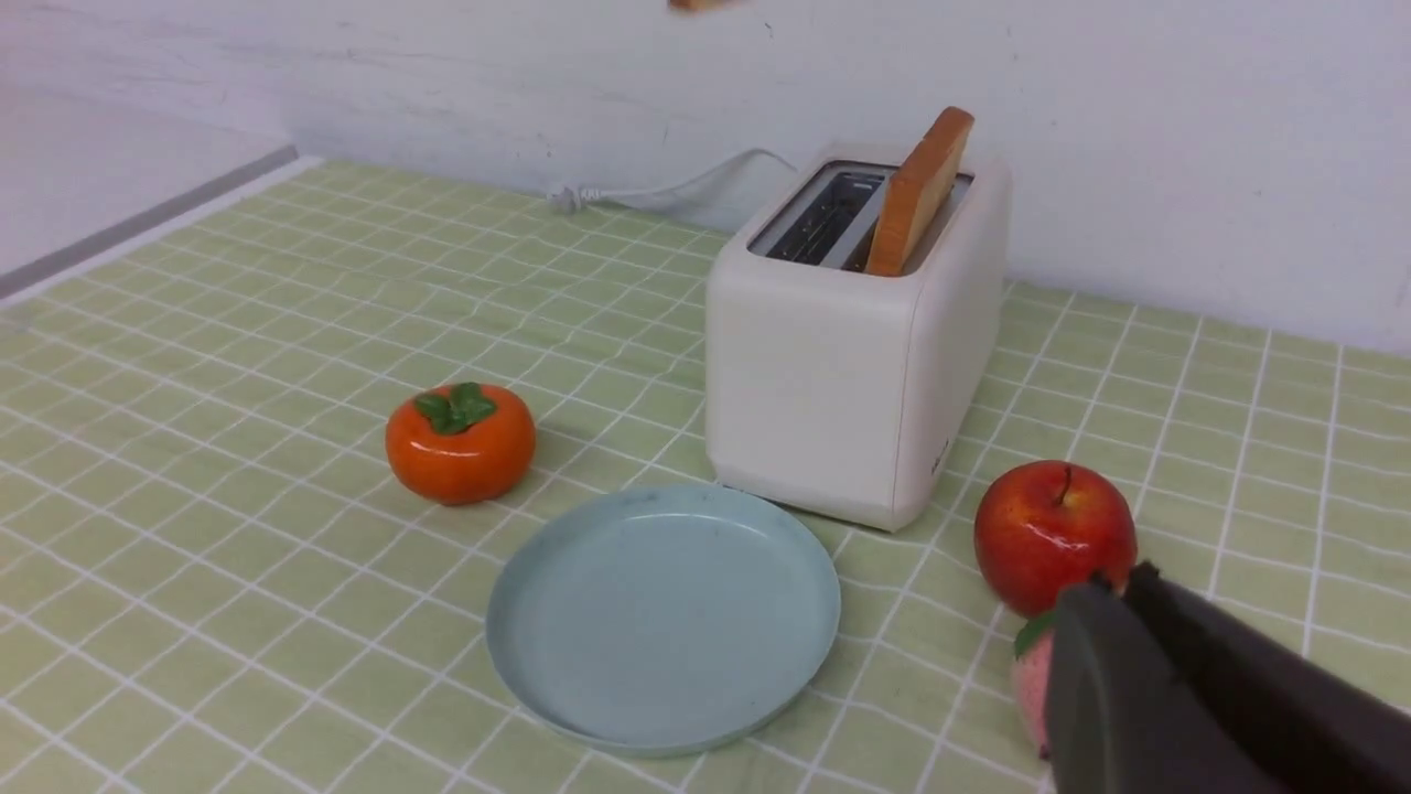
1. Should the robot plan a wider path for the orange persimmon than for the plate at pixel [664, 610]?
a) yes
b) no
b)
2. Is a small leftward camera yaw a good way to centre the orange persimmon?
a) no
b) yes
b)
